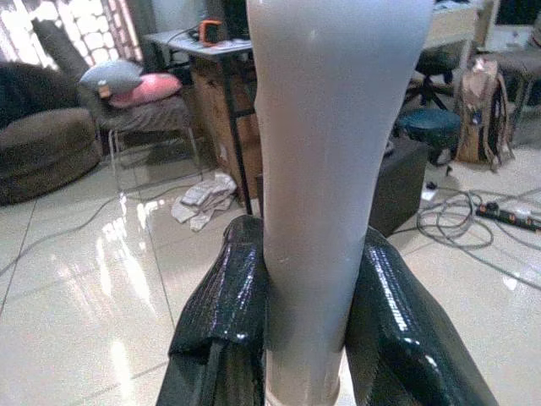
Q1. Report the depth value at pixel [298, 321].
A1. The depth is 73mm.

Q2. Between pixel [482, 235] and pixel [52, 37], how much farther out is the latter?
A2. Pixel [52, 37] is farther by 191mm.

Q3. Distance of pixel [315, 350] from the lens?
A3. Around 80mm.

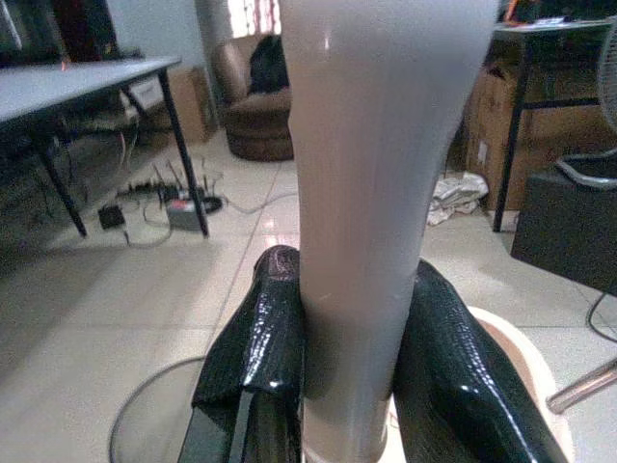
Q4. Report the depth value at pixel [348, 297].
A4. The depth is 63mm.

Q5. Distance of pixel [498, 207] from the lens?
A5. Around 1345mm.

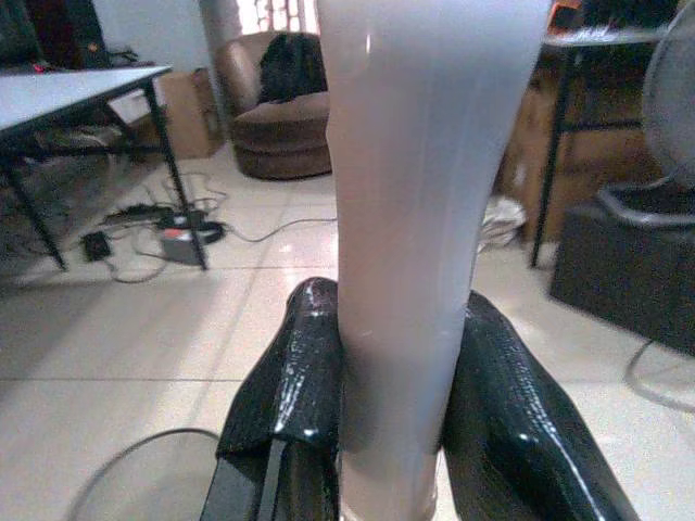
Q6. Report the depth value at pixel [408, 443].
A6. The depth is 74mm.

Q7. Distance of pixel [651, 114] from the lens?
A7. Around 914mm.

